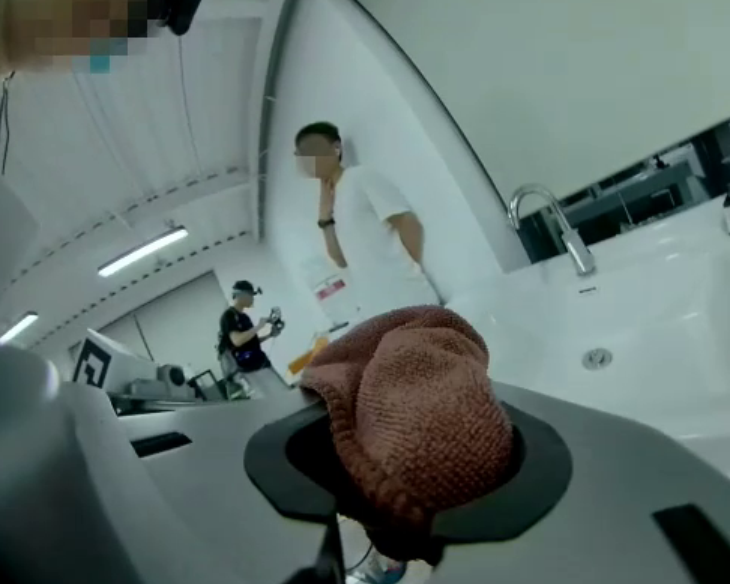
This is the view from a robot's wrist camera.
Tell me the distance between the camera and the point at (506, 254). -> 678 mm
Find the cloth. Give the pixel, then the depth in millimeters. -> (424, 418), 62 mm
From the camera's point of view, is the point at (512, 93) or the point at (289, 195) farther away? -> The point at (289, 195)
